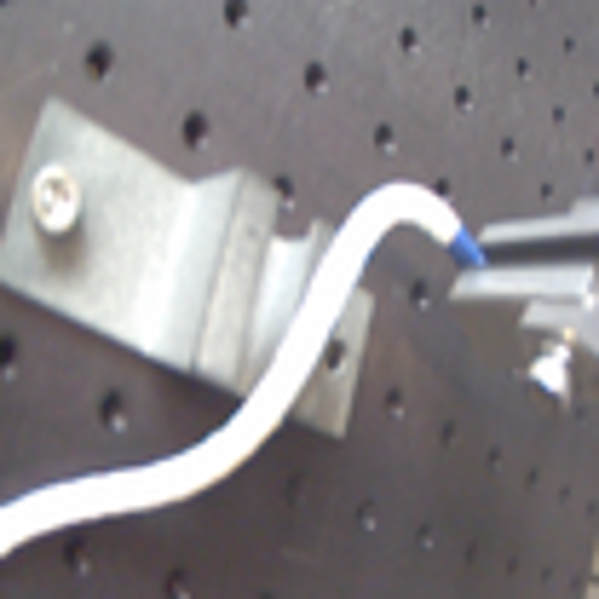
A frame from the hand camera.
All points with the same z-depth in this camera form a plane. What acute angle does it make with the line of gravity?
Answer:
roughly 57 deg
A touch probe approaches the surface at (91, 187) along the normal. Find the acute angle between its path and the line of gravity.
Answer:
roughly 2 deg
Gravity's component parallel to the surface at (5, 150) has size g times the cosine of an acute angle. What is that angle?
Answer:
roughly 90 deg
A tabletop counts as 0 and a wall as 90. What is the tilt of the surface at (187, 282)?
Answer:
roughly 89 deg
